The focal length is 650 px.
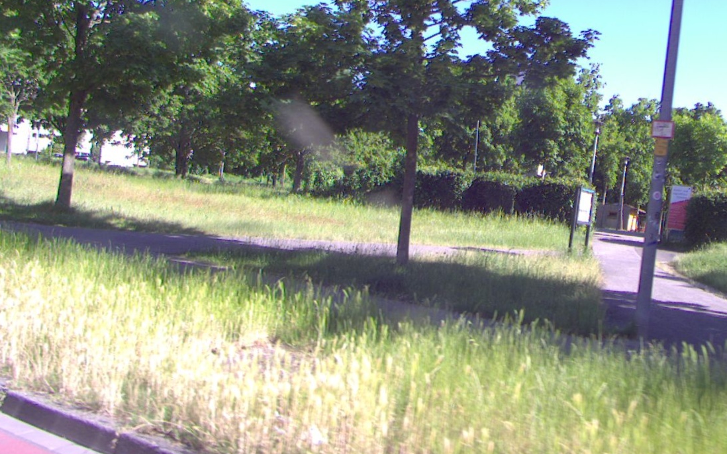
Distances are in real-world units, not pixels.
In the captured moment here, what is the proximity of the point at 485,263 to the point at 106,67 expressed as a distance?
857 centimetres

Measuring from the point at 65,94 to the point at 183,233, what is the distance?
144 inches

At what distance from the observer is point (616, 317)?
860 centimetres

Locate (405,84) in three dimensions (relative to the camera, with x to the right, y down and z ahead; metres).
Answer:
(0.55, -1.75, 8.29)

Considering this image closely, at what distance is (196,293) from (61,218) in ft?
30.9

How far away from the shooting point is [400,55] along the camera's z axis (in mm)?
8104

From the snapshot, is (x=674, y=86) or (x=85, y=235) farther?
(x=85, y=235)

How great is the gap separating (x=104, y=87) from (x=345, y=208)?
48.9 feet

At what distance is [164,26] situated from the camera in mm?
16928

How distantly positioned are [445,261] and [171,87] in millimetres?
7119

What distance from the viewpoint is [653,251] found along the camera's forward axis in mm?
7259

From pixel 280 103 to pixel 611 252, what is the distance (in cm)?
1380

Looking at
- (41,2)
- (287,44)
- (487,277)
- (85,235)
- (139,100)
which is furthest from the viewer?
(139,100)

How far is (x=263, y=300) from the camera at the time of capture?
6163 millimetres

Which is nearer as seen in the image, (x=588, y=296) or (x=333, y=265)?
(x=588, y=296)

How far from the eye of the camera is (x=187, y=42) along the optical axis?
16337mm

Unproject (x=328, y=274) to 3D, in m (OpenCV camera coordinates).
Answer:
(-0.49, 0.68, 9.84)

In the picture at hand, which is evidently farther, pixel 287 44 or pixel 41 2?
pixel 41 2

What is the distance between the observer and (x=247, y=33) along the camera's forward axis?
392 inches

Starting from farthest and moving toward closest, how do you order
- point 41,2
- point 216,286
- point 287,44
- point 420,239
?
point 420,239
point 41,2
point 287,44
point 216,286

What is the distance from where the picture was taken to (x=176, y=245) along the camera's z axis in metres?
12.6

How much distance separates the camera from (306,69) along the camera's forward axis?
30.4 feet

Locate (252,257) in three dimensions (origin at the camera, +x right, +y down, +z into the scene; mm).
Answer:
(-1741, 470, 10916)
